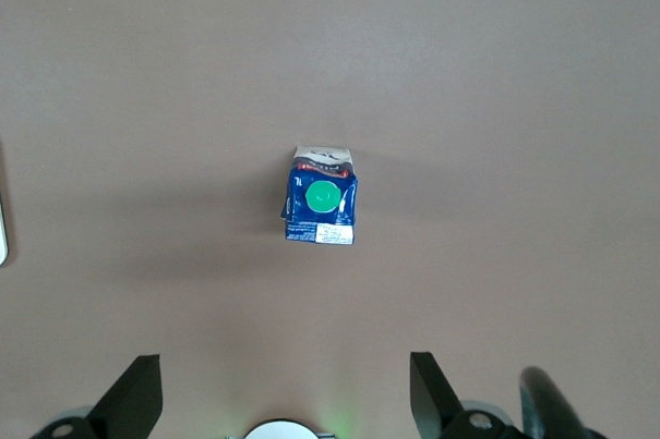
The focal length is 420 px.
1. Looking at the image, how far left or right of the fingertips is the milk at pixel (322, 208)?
From here, 0.022 m right.
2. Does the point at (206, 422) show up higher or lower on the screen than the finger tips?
In the image, the point at (206, 422) appears lower than the finger tips.
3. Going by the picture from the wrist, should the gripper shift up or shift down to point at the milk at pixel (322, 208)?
Up from the camera's view.
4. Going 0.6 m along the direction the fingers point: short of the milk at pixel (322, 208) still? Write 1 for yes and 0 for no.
0
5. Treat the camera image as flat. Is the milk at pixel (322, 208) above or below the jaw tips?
In the camera image, the milk at pixel (322, 208) is above the jaw tips.
